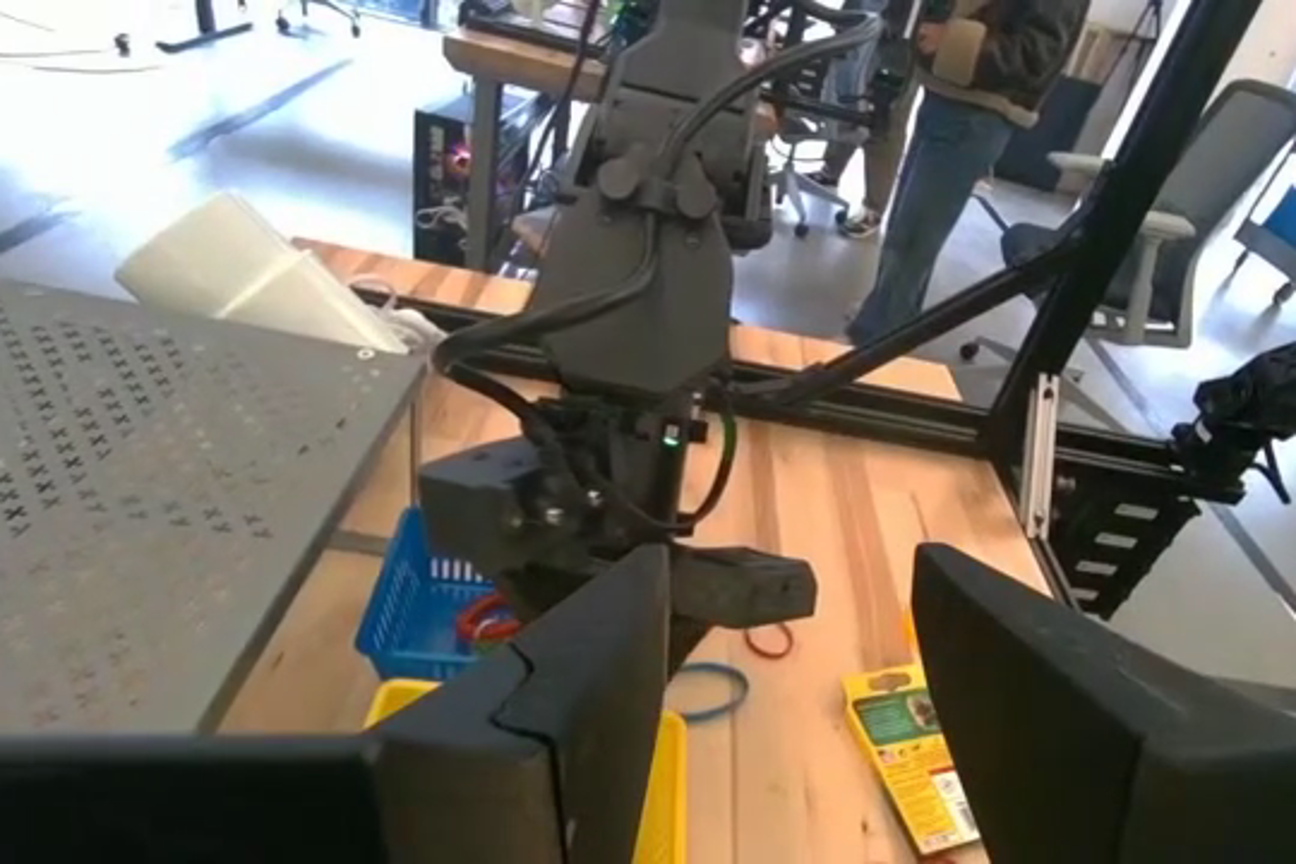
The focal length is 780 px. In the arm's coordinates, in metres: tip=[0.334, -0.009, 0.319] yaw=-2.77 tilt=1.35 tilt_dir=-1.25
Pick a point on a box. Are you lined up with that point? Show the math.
Box: at (894, 718)
Where the gripper would land if lowered vertically: below the picture
Gap right in the picture ≈ 0.160 m
Gap up in the picture ≈ 0.236 m
Picture right, in the arm's axes = (cos(yaw), sin(yaw)) = (cos(-2.77), sin(-2.77)) = (-0.932, -0.363)
Picture up, in the arm's axes = (-sin(yaw), cos(yaw)) = (0.363, -0.932)
Move = gap right × picture right + gap up × picture up = 0.160 × (-0.932, -0.363) + 0.236 × (0.363, -0.932) = (-0.063, -0.278) m
Target = tip + move = (0.334, -0.009) + (-0.063, -0.278) = (0.271, -0.287) m
Distance to move = √((-0.063)² + (-0.278)²) = 0.285 m
Lined up (within 0.02 m)? 0.285 ≥ 0.02, so no
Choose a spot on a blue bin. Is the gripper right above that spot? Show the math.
Blue bin: at (428, 586)
Where the gripper would land if lowered vertically: below the picture
Gap right in the picture ≈ -0.143 m
Gap up in the picture ≈ 0.282 m
Picture right, in the arm's axes = (cos(yaw), sin(yaw)) = (cos(-2.77), sin(-2.77)) = (-0.932, -0.363)
Picture up, in the arm's axes = (-sin(yaw), cos(yaw)) = (0.363, -0.932)
Move = gap right × picture right + gap up × picture up = -0.143 × (-0.932, -0.363) + 0.282 × (0.363, -0.932) = (0.236, -0.211) m
Target = tip + move = (0.334, -0.009) + (0.236, -0.211) = (0.570, -0.220) m
Distance to move = √(0.236² + (-0.211)²) = 0.317 m
Lined up (within 0.02 m)? 0.317 ≥ 0.02, so no
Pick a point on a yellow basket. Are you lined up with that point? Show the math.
Yellow basket: at (663, 819)
Where the gripper would land if lowered vertically: below the picture
Gap right in the picture ≈ 0.016 m
Gap up in the picture ≈ 0.133 m
Picture right, in the arm's axes = (cos(yaw), sin(yaw)) = (cos(-2.77), sin(-2.77)) = (-0.932, -0.363)
Picture up, in the arm's axes = (-sin(yaw), cos(yaw)) = (0.363, -0.932)
Move = gap right × picture right + gap up × picture up = 0.016 × (-0.932, -0.363) + 0.133 × (0.363, -0.932) = (0.033, -0.130) m
Target = tip + move = (0.334, -0.009) + (0.033, -0.130) = (0.367, -0.139) m
Distance to move = √(0.033² + (-0.130)²) = 0.134 m
Lined up (within 0.02 m)? 0.134 ≥ 0.02, so no
